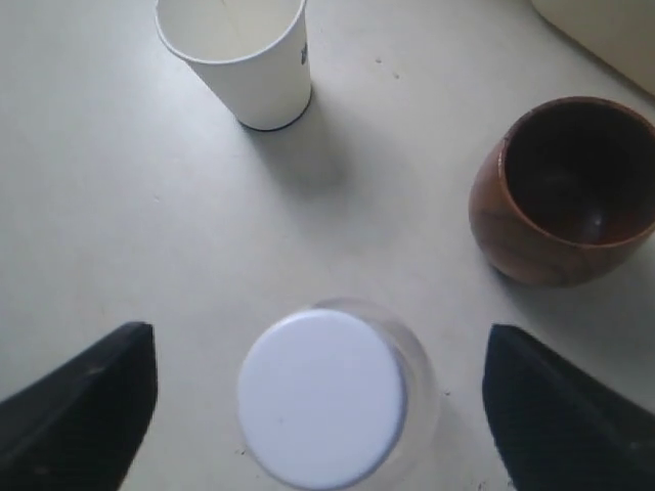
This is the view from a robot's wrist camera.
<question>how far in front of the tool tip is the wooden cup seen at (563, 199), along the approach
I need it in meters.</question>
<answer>0.145</answer>
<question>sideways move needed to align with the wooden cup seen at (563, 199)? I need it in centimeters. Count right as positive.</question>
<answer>12.4</answer>
